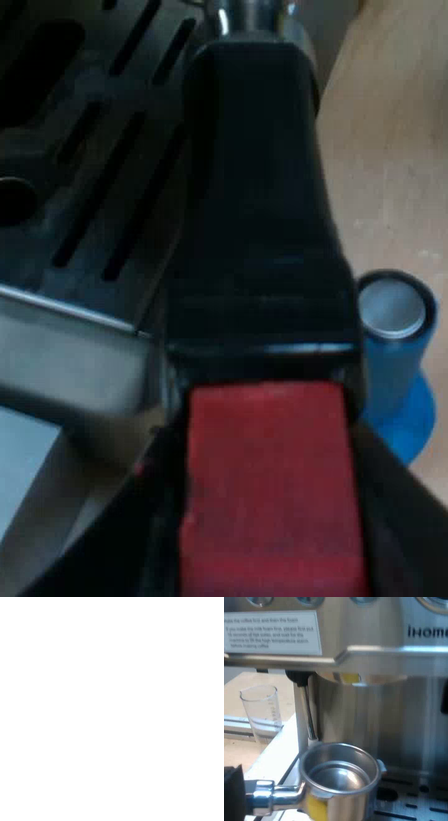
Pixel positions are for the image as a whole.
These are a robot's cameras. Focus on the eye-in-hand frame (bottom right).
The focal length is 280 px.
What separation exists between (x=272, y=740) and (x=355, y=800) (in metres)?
0.240

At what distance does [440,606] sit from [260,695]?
13.64 inches

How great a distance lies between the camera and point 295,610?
0.549ft

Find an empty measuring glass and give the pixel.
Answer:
[261,713]

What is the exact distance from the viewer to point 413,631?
0.154 metres

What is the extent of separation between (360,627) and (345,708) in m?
0.162

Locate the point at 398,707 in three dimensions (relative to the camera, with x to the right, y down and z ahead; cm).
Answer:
(6.5, -0.1, 29.8)

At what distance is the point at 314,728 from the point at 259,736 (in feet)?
0.429

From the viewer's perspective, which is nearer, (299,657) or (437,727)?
(299,657)

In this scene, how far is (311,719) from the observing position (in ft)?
1.097

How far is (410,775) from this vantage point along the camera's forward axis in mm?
326

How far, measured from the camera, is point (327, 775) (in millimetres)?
245

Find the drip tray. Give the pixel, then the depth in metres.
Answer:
[414, 803], 0.294 metres

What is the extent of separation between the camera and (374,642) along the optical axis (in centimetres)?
16.3

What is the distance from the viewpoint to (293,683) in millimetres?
331

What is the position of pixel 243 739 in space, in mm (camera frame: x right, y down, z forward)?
(-164, 55, 514)

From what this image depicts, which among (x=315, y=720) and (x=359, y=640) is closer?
(x=359, y=640)

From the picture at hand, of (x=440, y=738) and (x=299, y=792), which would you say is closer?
(x=299, y=792)

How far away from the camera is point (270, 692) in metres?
0.441
